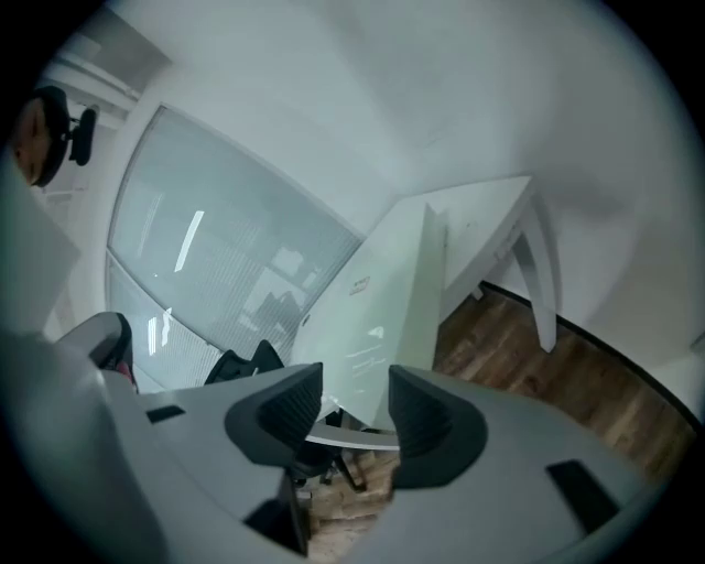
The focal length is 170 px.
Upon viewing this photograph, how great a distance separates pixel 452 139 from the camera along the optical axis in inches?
11.35

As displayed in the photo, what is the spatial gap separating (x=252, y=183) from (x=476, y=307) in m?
1.368

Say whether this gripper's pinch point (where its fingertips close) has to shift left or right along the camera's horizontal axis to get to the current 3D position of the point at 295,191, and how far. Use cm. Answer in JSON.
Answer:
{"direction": "left", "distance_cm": 27.6}

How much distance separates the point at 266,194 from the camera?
2.206 feet

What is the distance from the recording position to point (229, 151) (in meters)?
0.561

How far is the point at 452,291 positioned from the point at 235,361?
0.839 m

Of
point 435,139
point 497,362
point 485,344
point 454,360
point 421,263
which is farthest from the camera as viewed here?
point 454,360

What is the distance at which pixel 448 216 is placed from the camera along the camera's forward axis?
298 millimetres

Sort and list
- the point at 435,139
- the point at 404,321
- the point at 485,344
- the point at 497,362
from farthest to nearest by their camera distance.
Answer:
the point at 485,344
the point at 497,362
the point at 435,139
the point at 404,321

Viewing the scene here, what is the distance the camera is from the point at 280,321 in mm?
891

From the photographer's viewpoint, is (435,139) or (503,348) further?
(503,348)

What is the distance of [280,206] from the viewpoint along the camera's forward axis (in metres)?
0.704

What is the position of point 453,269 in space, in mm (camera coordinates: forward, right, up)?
(219, 139, 19)

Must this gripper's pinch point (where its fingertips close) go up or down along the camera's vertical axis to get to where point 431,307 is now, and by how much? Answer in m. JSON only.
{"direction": "up", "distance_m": 0.023}

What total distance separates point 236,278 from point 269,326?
1.090 feet

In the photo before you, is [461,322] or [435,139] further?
[461,322]

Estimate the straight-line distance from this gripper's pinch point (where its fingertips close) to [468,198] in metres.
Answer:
0.360

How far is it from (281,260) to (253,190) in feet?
1.215

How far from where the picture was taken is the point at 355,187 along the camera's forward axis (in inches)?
28.06

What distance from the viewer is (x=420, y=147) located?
383 mm

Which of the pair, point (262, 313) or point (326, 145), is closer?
point (326, 145)

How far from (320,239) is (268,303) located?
451mm

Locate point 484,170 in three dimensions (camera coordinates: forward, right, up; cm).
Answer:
(29.9, 31.1, 27.4)

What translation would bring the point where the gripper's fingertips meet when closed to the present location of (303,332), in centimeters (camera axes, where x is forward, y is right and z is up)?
(59.5, -22.8, -16.8)

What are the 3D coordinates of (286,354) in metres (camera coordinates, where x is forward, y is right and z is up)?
(0.971, -0.445, -0.460)

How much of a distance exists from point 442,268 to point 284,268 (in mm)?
756

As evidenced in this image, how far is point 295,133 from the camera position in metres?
0.583
